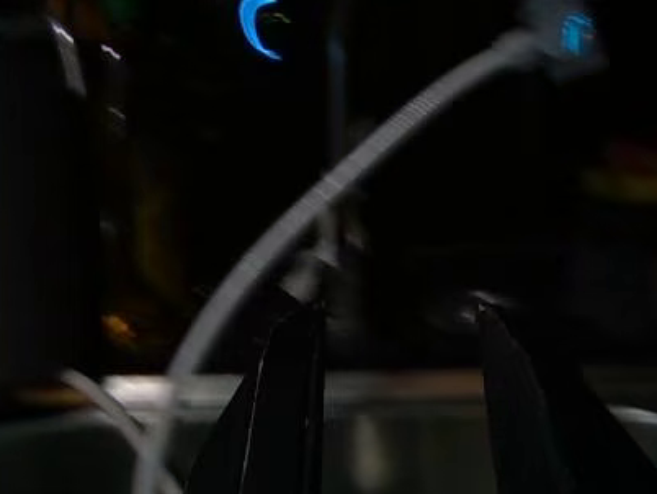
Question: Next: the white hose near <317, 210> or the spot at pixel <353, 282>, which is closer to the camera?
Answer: Going with the white hose near <317, 210>.

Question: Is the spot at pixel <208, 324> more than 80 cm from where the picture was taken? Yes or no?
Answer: No.

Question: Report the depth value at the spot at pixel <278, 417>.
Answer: The camera is 7.9 cm from the spot at pixel <278, 417>.

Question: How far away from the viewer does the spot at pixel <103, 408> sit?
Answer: Its depth is about 45.5 cm.

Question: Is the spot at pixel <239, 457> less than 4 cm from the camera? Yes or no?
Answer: No.

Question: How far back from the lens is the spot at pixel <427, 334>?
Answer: It's about 50.0 cm away.

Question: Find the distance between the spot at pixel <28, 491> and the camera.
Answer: Close to 43.8 cm.

